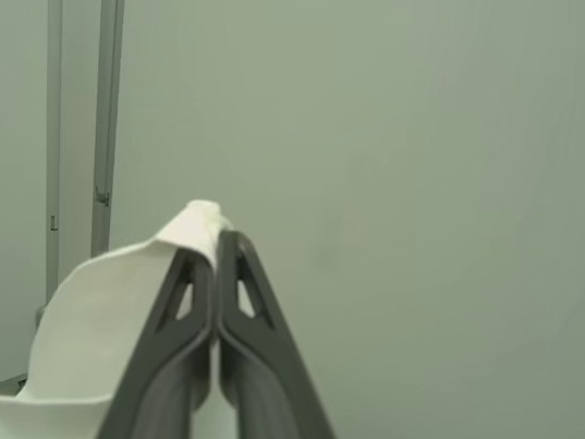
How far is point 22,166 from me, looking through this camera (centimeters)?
95.9
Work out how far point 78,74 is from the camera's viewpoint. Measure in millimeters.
929
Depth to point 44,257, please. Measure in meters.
1.068
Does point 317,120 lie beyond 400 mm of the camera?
yep
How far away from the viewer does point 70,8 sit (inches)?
35.6
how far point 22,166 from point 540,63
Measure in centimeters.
85.3
